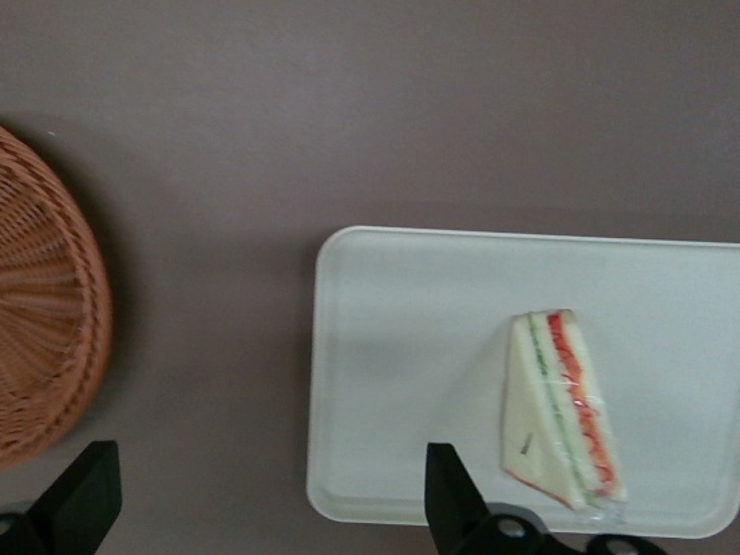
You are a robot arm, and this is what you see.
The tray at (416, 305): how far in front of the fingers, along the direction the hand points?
264 mm
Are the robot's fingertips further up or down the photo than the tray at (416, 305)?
down
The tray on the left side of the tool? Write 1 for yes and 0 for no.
0
